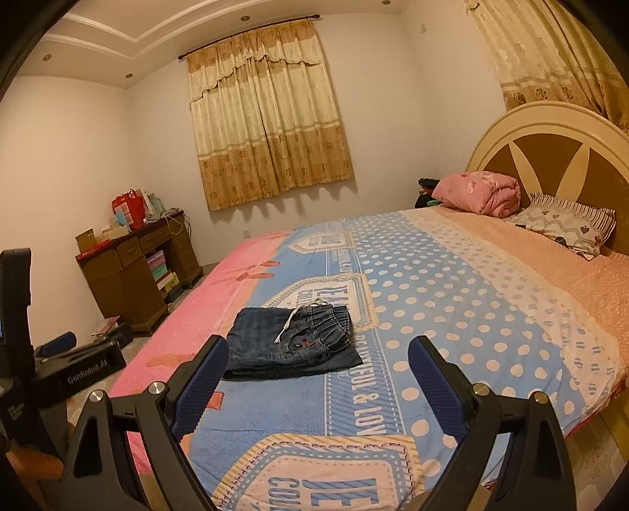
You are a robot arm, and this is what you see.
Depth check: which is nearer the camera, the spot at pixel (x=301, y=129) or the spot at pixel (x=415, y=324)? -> The spot at pixel (x=415, y=324).
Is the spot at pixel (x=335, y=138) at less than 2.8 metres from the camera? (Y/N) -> Y.
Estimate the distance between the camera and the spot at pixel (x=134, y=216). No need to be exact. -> 1.8 metres.
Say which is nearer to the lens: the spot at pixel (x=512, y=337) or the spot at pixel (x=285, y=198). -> The spot at pixel (x=512, y=337).
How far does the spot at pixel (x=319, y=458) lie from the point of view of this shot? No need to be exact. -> 0.3 metres.
